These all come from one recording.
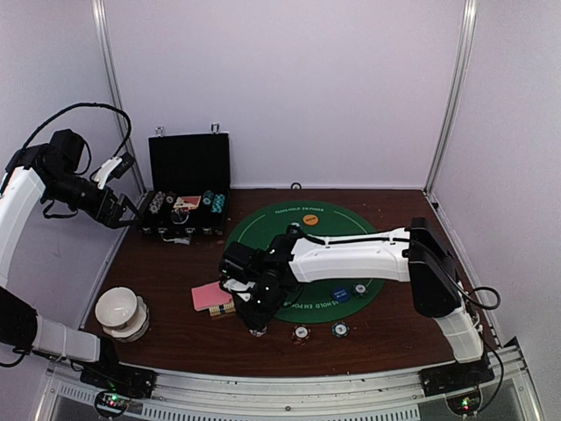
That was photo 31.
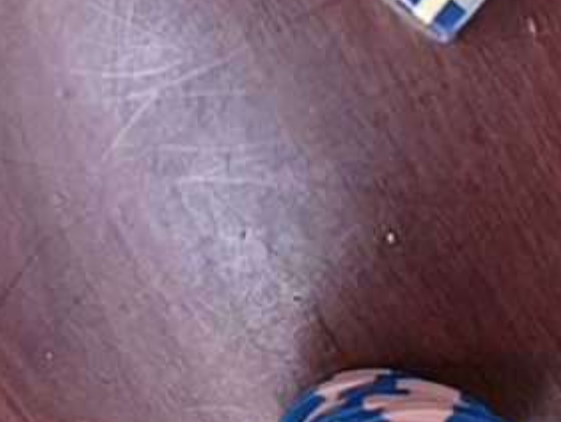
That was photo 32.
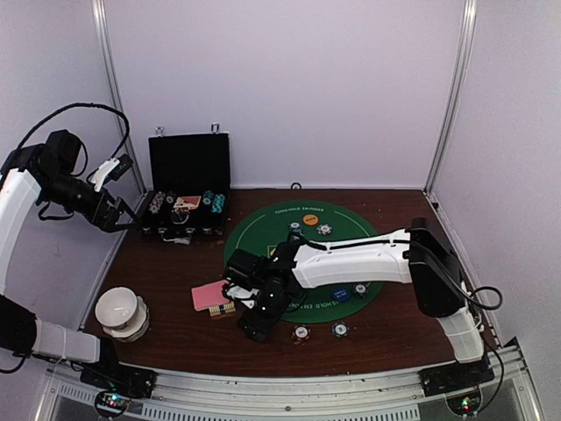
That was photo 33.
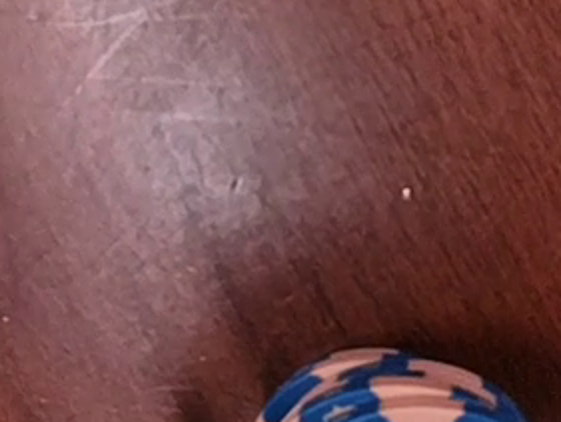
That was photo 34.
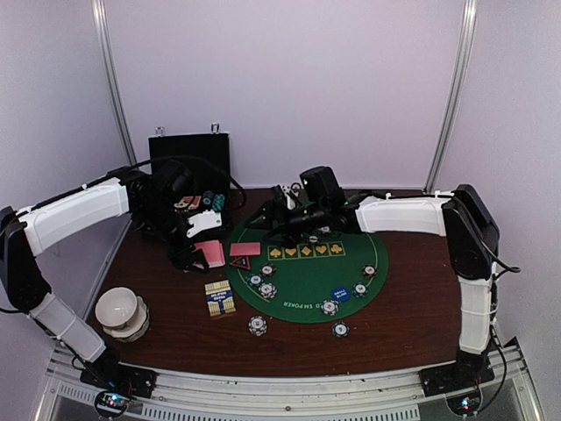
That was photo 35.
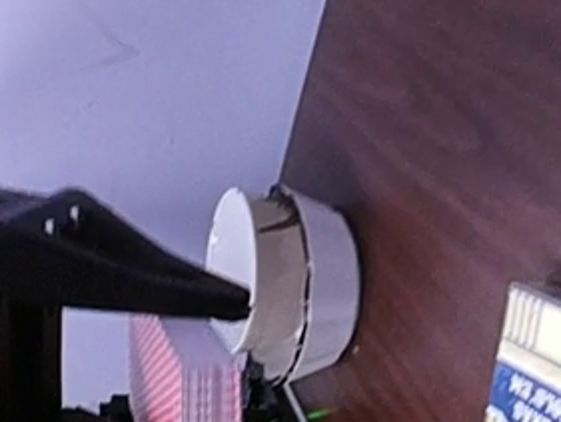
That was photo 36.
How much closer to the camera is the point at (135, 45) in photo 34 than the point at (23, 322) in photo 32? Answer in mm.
35 mm
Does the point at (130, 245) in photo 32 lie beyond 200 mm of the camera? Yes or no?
No
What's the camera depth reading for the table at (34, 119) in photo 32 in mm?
121 mm
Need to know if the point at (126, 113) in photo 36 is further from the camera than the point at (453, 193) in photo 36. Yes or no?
Yes
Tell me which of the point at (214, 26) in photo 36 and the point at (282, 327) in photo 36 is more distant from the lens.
The point at (214, 26) in photo 36
